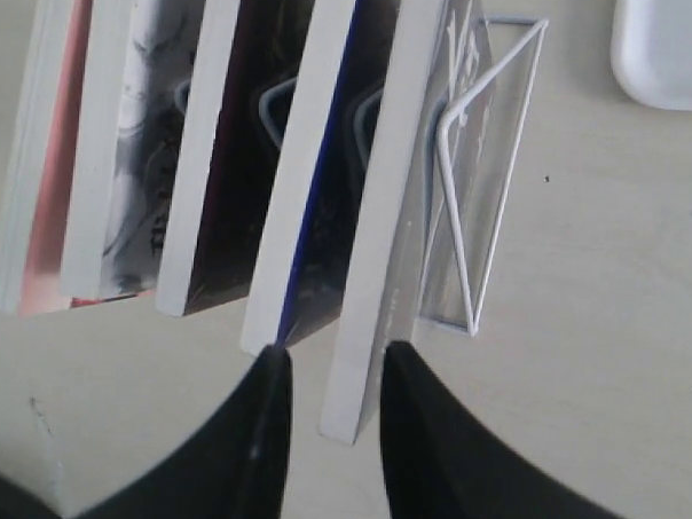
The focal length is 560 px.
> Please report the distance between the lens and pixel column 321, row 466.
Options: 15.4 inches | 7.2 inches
15.4 inches
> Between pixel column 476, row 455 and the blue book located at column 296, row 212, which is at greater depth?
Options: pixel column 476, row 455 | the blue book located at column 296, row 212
the blue book located at column 296, row 212
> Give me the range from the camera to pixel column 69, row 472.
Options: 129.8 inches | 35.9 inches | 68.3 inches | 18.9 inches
18.9 inches
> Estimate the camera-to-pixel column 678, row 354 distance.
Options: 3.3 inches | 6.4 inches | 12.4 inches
12.4 inches
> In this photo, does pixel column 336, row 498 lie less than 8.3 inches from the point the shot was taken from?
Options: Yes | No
No
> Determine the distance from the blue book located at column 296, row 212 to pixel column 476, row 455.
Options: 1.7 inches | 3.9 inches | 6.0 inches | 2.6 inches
3.9 inches
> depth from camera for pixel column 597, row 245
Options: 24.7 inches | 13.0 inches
13.0 inches
